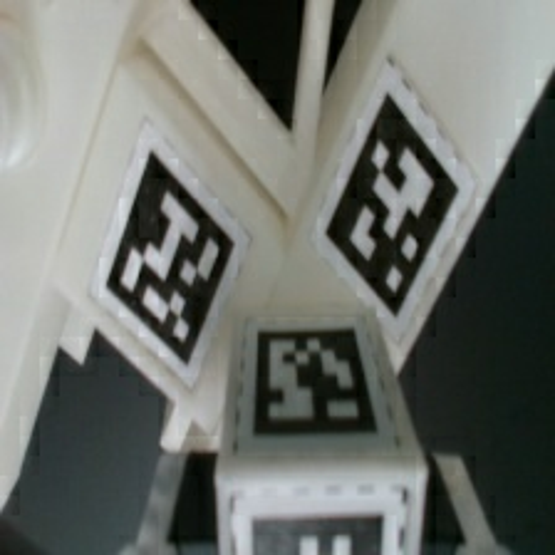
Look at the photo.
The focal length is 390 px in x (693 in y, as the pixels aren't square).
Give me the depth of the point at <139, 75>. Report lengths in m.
0.079
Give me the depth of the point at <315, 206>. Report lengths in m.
0.085
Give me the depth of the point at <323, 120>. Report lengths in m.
0.095
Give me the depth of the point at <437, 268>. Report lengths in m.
0.089
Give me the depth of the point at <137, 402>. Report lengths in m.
0.186
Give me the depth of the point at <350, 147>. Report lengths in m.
0.083
